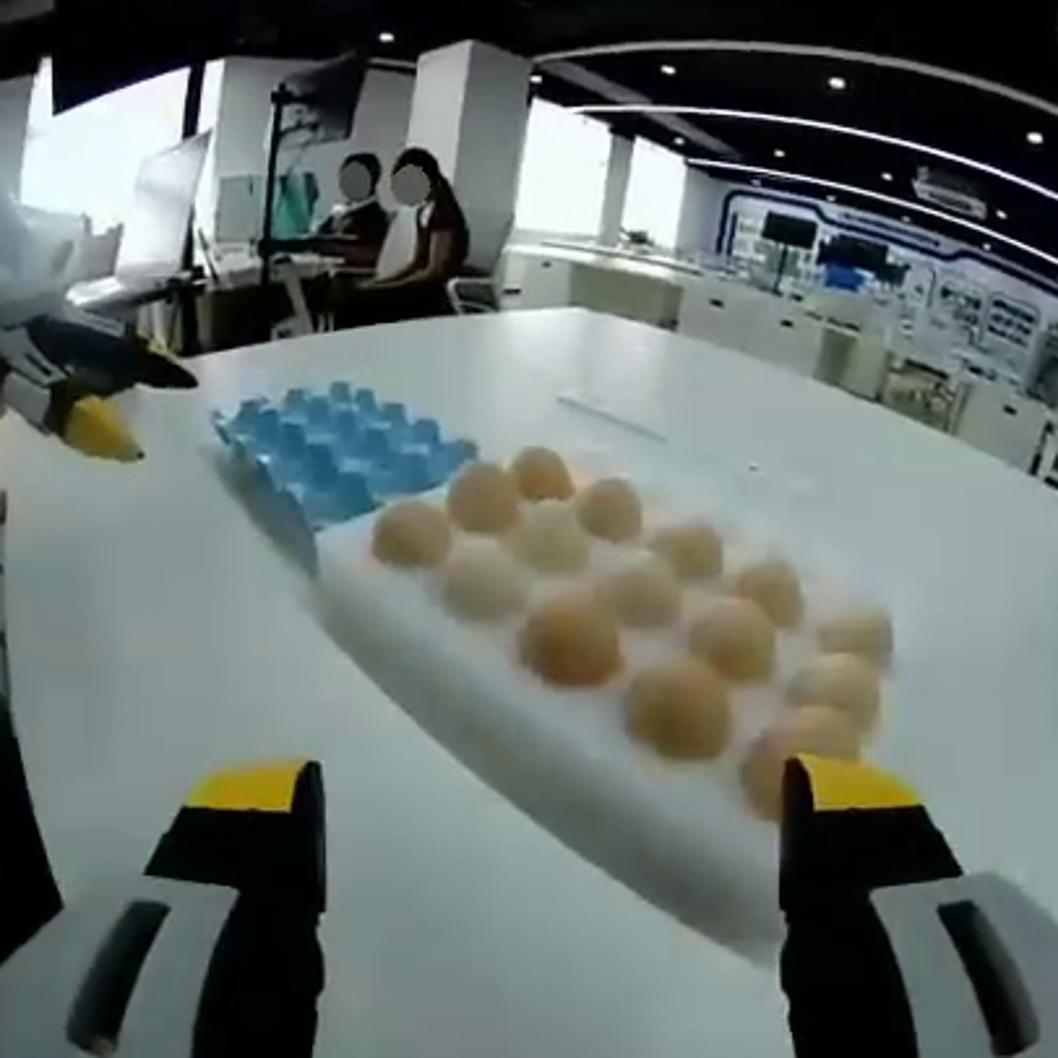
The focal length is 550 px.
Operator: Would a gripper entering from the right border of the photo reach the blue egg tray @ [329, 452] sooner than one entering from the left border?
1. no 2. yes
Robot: 1
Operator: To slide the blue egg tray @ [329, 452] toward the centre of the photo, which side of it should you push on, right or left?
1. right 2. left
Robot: 2
